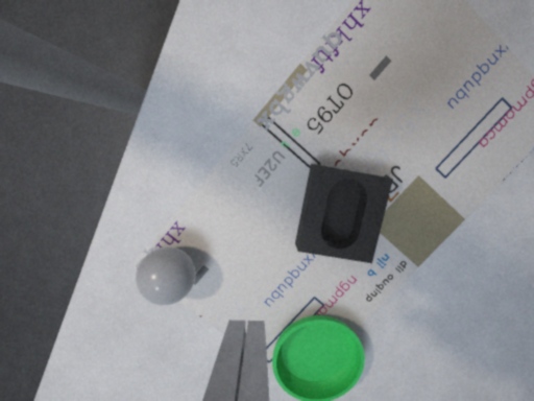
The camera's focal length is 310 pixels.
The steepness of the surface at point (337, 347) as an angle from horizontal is 0 degrees.
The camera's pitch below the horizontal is 80 degrees.
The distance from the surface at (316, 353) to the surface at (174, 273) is 194 mm.
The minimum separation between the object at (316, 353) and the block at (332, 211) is 71 mm.
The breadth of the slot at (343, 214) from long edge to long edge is 39 mm.
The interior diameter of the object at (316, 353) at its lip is 93 mm.
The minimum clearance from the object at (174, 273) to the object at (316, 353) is 110 mm.
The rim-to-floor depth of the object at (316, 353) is 19 mm.
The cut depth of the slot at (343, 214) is 22 mm.
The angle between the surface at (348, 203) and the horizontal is 0 degrees.
